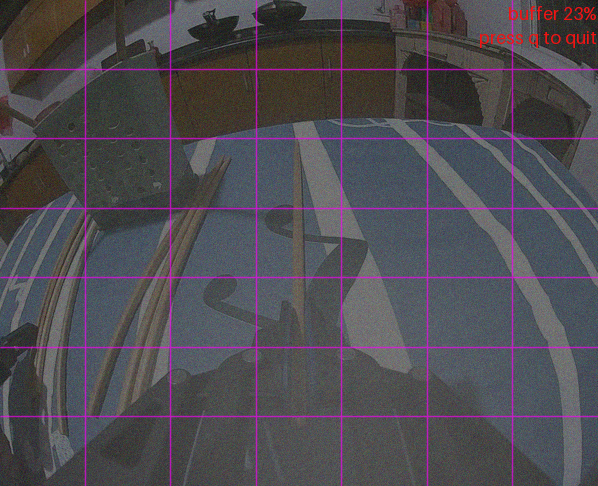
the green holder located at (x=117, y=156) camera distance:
151mm
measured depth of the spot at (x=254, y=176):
226mm
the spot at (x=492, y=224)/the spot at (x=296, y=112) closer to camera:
the spot at (x=492, y=224)
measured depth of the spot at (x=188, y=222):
185mm
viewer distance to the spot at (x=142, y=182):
177mm
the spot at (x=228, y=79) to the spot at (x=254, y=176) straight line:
1162mm
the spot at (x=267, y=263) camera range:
156mm
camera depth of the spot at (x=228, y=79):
1019mm
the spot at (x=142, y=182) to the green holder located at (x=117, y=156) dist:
35mm
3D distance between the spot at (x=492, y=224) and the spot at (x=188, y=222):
257mm
